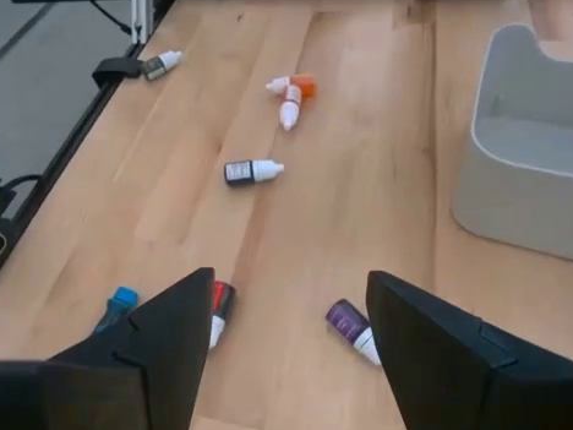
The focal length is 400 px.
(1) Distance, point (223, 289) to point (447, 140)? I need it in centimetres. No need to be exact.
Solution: About 22 cm
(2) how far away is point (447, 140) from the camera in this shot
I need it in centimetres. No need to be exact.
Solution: About 34 cm
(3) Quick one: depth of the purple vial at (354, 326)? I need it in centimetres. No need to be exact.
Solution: About 24 cm
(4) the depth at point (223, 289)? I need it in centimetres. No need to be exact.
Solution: About 26 cm
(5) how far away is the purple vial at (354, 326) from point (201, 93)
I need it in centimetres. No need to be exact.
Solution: About 29 cm
